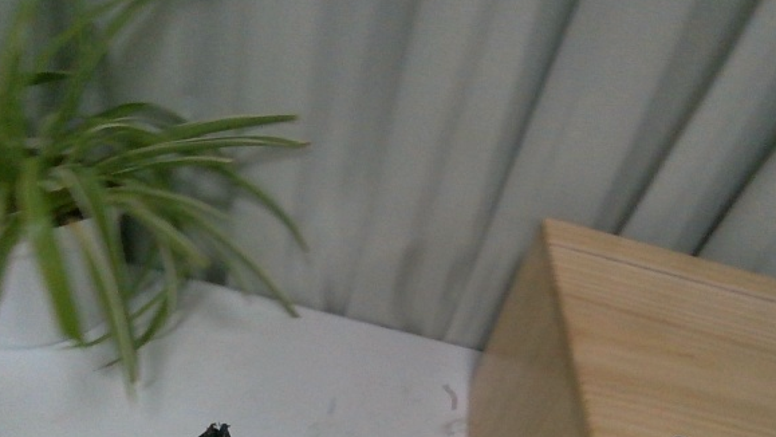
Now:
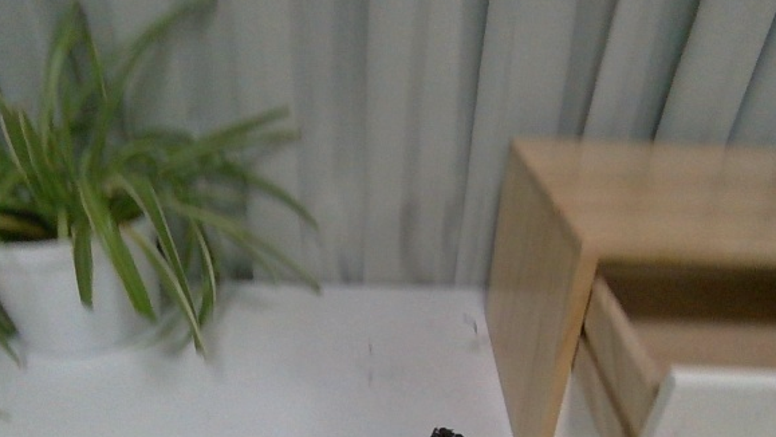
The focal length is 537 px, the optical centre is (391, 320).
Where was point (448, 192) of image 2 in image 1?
[460, 246]
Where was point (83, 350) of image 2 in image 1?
[6, 342]
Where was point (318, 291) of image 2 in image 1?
[293, 316]
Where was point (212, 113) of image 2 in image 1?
[210, 97]
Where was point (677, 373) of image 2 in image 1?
out of view
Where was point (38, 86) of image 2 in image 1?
[5, 18]
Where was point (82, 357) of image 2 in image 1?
[4, 347]
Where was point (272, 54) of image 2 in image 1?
[292, 48]
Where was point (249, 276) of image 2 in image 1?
[222, 282]
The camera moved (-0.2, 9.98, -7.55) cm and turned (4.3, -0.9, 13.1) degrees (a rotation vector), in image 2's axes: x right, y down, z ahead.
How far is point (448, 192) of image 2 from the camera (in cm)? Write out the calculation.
Match in image 1: (460, 246)
Lens distortion: small
Without the rotation = (460, 246) rotated by (-4.3, 0.9, -13.1) degrees = (454, 272)
Disparity in y = 272 − 192 = 80 px
Pixels from centre = 272 − 320 = -48 px
Depth = (focal length × move down − pixels from centre × move ahead) / disparity = (537 × 9.98 − (-48) × (-7.55)) / 80 = (5359.26 − 362.4) / 80 = 4996.86 / 80 = 62.5 cm
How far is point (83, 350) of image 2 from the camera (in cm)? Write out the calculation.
Match in image 1: (6, 342)
Lens distortion: small
Without the rotation = (6, 342) rotated by (-4.3, 0.9, -13.1) degrees = (34, 468)
Disparity in y = 468 − 350 = 118 px
Pixels from centre = 468 − 320 = 148 px
Depth = (focal length × move down − pixels from centre × move ahead) / disparity = (537 × 9.98 − 148 × (-7.55)) / 118 = (5359.26 − (-1117.4)) / 118 = 6476.66 / 118 = 54.9 cm
